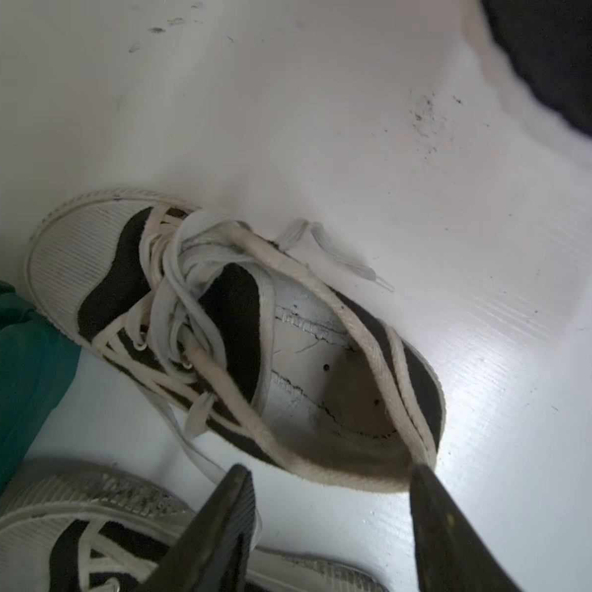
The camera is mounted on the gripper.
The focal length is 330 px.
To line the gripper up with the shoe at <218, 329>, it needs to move 5 cm to the left.
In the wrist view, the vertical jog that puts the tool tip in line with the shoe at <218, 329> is 1 cm up.
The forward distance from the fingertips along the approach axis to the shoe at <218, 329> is 6 cm.
